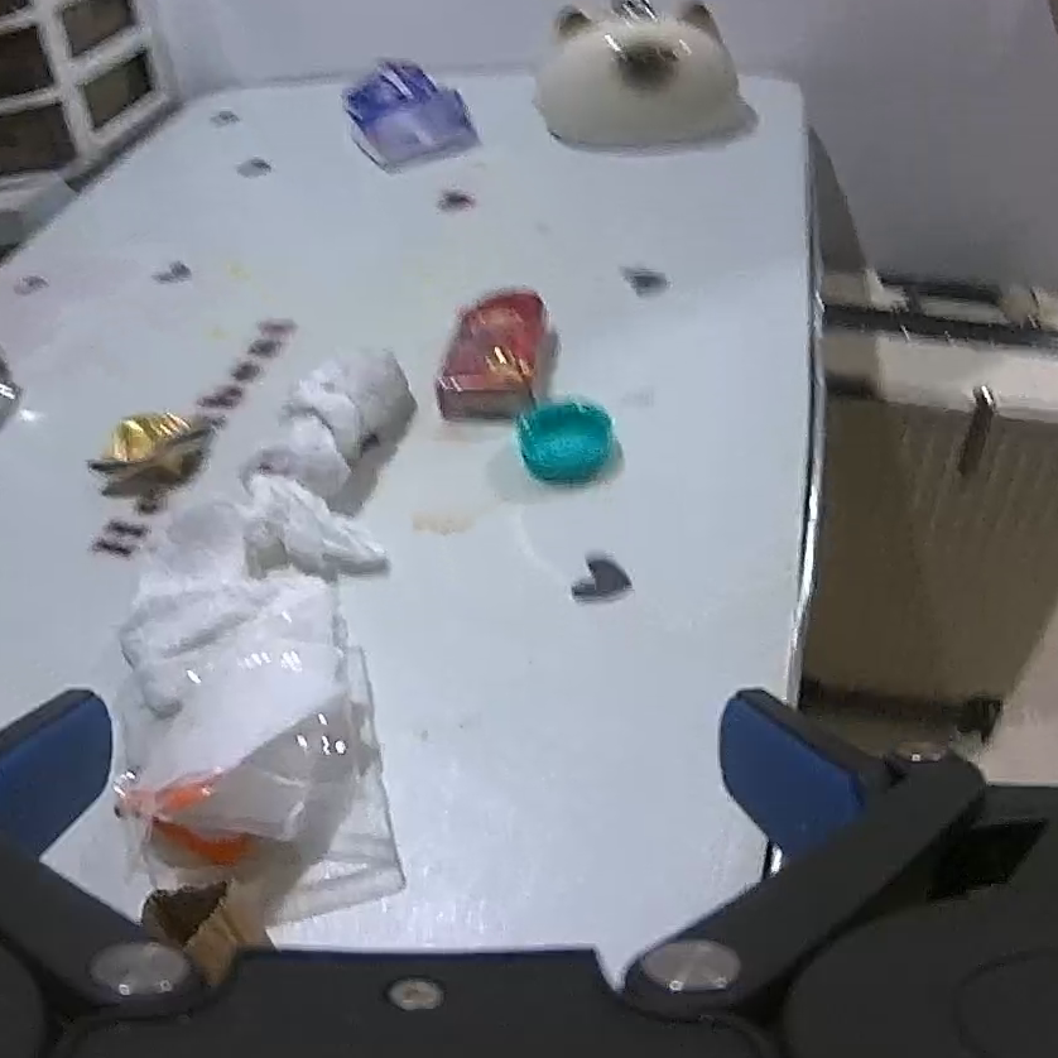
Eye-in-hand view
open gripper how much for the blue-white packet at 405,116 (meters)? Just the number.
0.095

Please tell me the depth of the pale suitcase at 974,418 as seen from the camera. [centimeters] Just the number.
77.2

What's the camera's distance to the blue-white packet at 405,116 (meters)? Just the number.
0.776

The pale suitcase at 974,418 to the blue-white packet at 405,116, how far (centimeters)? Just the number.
59.0

